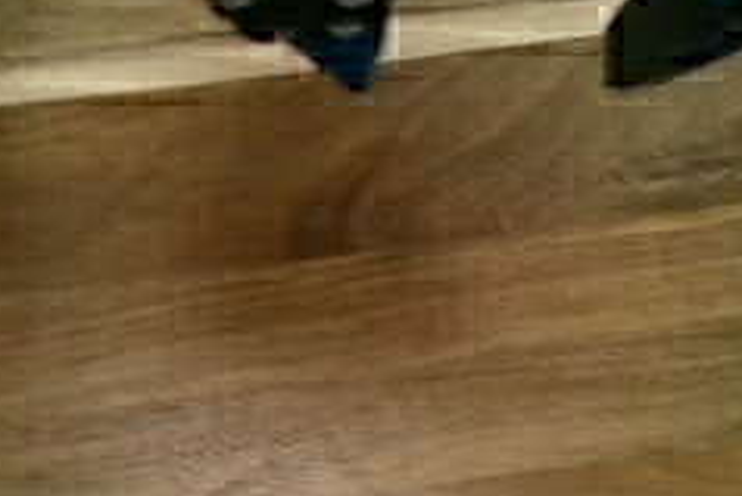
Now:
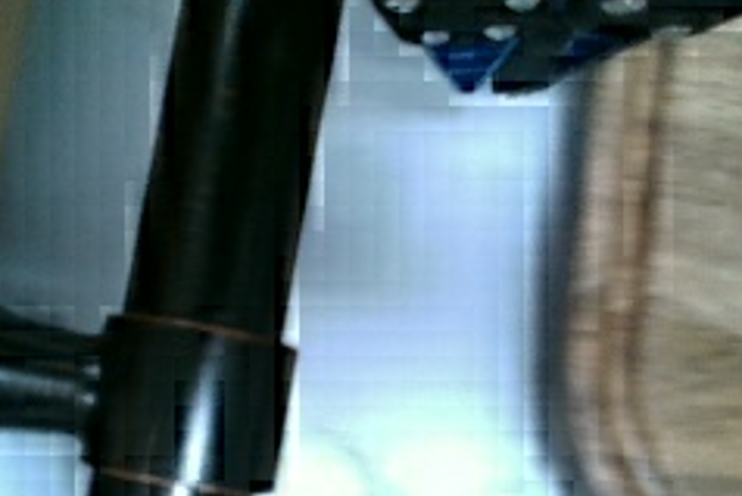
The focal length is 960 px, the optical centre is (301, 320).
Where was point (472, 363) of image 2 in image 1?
out of view
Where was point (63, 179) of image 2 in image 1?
out of view
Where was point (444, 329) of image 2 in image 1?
out of view
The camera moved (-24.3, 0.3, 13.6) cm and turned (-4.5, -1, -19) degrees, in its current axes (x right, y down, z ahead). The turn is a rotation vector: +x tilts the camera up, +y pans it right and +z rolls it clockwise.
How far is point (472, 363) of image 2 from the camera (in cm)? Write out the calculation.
Same point in image 1: out of view, so can't triangulate
Depth by eye ≈ 20.9 cm
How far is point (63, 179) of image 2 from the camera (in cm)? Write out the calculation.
Same point in image 1: out of view, so can't triangulate
Depth by eye ≈ 20.7 cm
